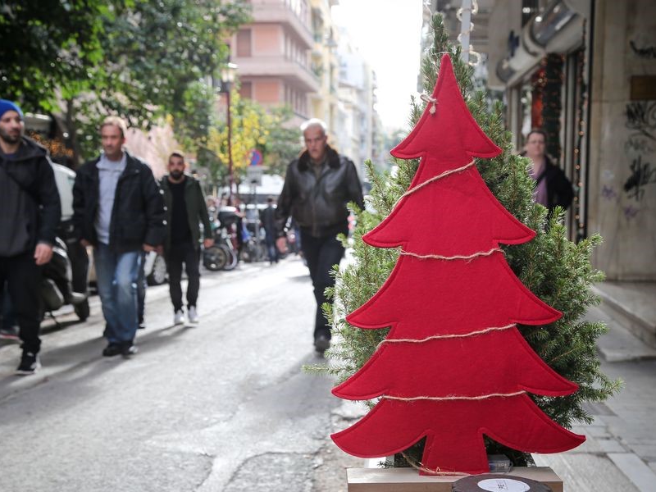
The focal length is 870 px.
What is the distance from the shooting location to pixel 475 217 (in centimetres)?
274

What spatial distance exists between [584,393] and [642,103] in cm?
757

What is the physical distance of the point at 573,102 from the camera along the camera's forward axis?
12.5 m

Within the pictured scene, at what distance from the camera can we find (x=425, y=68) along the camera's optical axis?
3.07 metres

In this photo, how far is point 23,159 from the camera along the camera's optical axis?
21.1 ft

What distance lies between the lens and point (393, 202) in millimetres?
3133

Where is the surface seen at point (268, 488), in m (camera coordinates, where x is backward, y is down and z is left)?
(-3.96, 1.11, 0.27)

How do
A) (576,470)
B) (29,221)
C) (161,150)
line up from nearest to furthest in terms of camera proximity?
(576,470)
(29,221)
(161,150)

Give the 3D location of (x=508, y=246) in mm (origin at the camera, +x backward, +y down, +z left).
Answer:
(-2955, 1, -613)

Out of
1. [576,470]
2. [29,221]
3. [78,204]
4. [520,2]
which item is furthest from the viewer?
[520,2]

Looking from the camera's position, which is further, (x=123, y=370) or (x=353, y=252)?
(x=123, y=370)

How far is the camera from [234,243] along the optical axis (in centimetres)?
2410

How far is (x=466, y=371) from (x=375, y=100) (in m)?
2.20

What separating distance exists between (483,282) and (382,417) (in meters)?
0.54

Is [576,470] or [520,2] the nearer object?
[576,470]

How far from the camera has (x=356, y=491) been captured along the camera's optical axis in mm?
2609

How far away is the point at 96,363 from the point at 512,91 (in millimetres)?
13290

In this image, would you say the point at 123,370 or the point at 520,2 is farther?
the point at 520,2

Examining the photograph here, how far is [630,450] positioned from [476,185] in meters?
2.37

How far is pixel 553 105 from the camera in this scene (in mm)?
13413

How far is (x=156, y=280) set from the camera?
15.7 meters

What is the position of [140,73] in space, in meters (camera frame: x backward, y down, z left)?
(-16.71, -3.33, 3.62)

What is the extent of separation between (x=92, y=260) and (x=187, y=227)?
2.21 m
